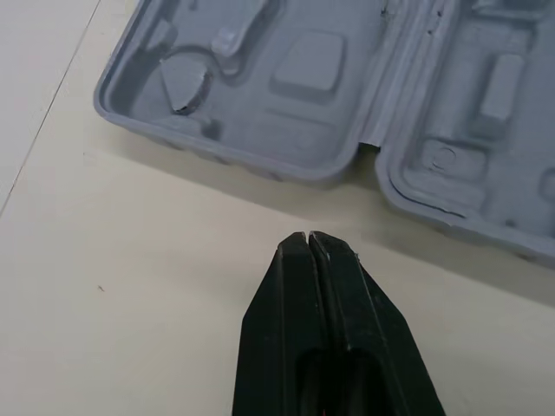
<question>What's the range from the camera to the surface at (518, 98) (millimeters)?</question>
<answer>113</answer>
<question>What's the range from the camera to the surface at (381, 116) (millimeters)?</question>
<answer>117</answer>
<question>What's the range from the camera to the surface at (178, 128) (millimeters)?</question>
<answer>146</answer>
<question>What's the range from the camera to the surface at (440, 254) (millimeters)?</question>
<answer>115</answer>
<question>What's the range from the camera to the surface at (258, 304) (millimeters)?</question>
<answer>66</answer>
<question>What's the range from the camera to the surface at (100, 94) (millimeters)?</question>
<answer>149</answer>
